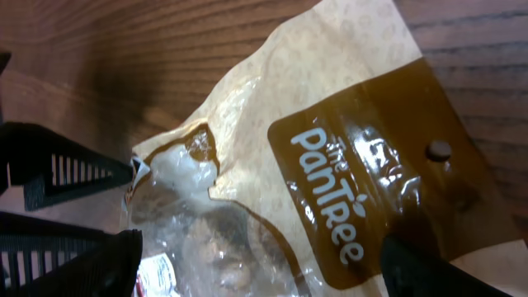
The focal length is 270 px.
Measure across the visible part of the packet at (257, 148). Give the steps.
Real size ≈ 17.7 cm
Edges: (134, 148), (474, 148)
Apparent size = 474 - 134 = 340 px
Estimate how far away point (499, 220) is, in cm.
9.2
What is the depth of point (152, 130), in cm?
19.9
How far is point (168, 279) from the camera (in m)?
0.160
